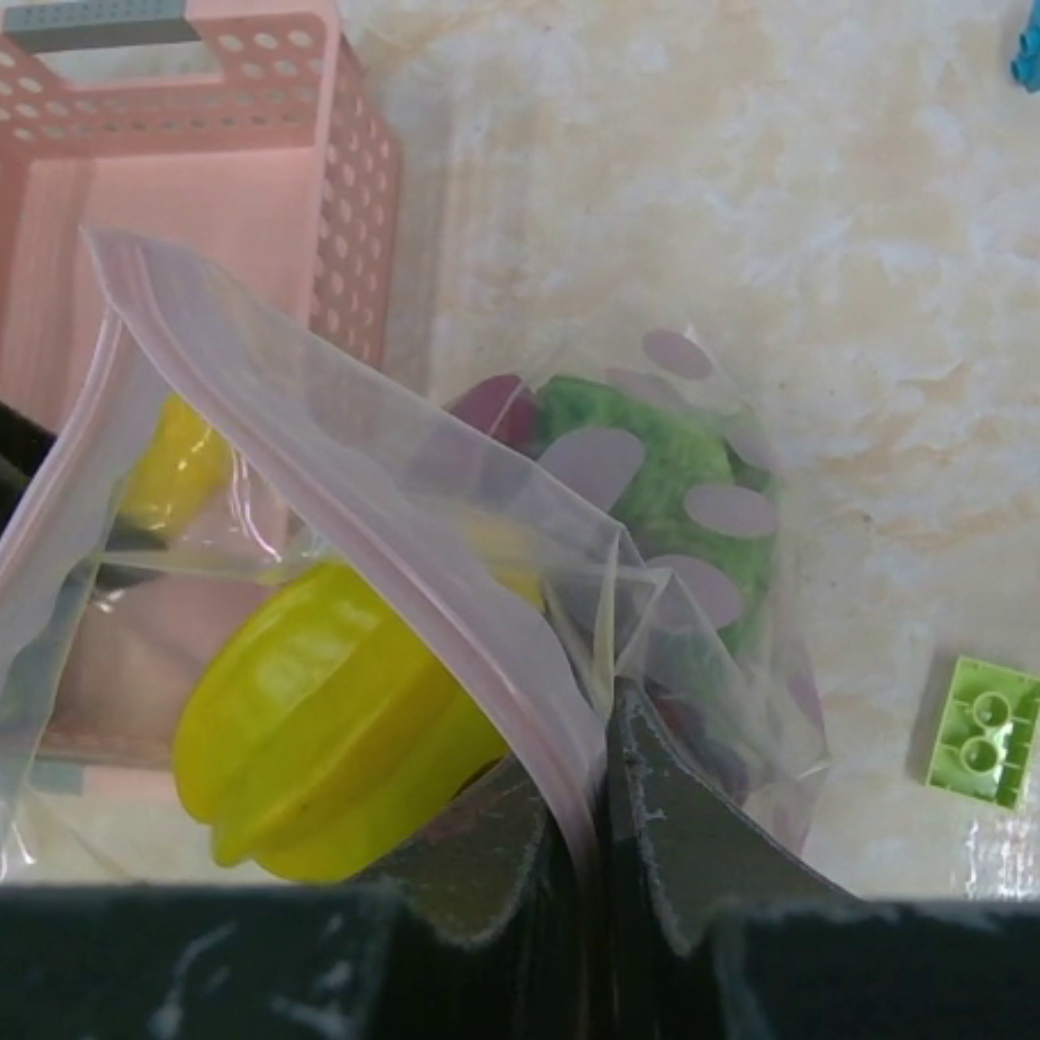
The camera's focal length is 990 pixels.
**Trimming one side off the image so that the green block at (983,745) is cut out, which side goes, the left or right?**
right

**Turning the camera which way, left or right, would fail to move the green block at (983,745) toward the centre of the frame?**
left

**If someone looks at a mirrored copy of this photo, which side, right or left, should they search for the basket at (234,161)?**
right

